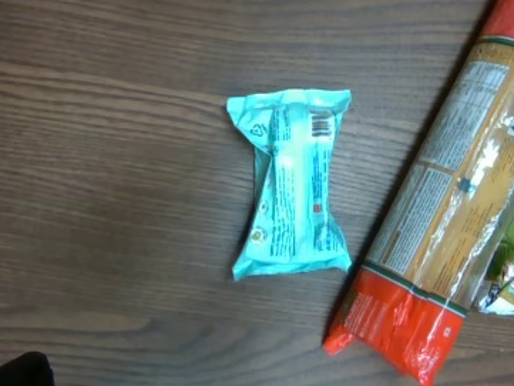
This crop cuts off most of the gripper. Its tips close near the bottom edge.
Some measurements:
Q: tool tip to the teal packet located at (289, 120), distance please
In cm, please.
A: 23 cm
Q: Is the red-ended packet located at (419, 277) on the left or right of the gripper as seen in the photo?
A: right
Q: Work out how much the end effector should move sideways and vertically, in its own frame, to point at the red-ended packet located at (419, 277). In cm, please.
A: right: 8 cm and down: 9 cm
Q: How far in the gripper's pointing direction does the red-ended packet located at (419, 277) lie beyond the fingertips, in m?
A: 0.18 m
